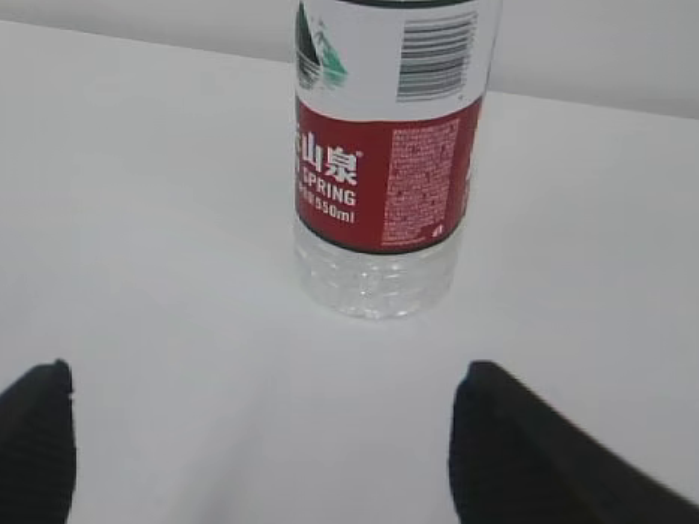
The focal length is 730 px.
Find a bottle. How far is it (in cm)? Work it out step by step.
Location: (391, 114)
Opposite edges: (295, 112), (479, 112)
Span in the image = 479 - 295 = 184 px
Physical span: about 5.9 cm
Distance from the camera = focal length * physical span / span in the image = 730 * 5.9 / 184 = 23.4 cm
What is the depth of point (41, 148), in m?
0.384
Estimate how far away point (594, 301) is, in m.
0.282
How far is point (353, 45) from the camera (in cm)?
21.1
